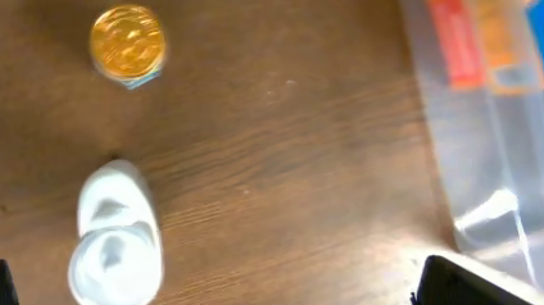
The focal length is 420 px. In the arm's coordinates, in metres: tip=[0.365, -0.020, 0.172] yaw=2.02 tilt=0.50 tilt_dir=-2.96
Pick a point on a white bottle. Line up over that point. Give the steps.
White bottle: at (114, 268)
Going straight down, the gripper lands at: (179, 191)
Gap right in the picture ≈ -0.027 m
Gap up in the picture ≈ -0.009 m
Picture right, in the arm's axes = (cos(yaw), sin(yaw)) = (cos(2.02), sin(2.02)) = (-0.434, 0.901)
Picture up, in the arm's axes = (-sin(yaw), cos(yaw)) = (-0.901, -0.434)
Move = gap right × picture right + gap up × picture up = -0.027 × (-0.434, 0.901) + (-0.009) × (-0.901, -0.434) = (0.020, -0.020) m
New position = tip + move = (0.365, -0.020) + (0.020, -0.020) = (0.385, -0.040) m
Distance to move = √(0.020² + (-0.020)²) = 0.028 m
Lined up before moving (within 0.02 m)? 0.028 ≥ 0.02, so no
